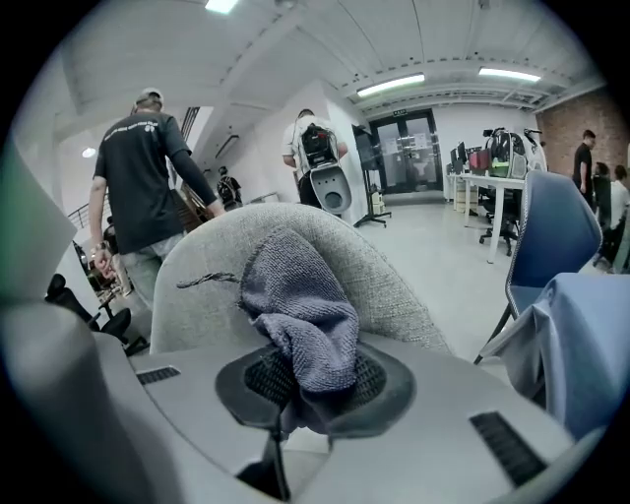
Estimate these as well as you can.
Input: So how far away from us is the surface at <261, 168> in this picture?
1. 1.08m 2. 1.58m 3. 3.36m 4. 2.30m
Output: 3.
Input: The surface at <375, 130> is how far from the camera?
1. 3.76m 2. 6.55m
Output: 1.
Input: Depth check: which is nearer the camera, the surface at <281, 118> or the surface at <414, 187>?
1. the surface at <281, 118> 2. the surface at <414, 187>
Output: 1.
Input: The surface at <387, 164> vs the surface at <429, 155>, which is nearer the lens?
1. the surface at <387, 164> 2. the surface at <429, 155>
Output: 2.
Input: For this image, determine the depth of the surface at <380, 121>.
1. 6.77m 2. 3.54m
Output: 2.
